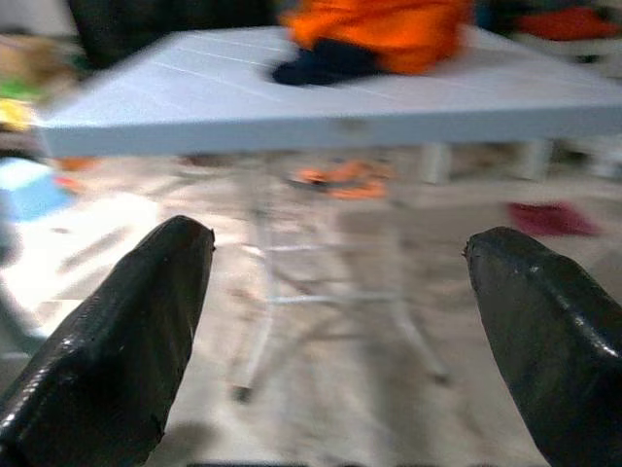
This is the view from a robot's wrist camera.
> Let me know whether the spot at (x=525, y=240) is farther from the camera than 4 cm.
Yep
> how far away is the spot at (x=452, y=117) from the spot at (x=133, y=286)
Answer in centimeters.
~46.3 cm
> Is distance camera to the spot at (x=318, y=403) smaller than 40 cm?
Nope
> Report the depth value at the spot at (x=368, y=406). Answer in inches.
~35.7 in
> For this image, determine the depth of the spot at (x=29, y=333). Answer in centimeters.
~77.7 cm
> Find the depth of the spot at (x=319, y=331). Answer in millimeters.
~1078 mm
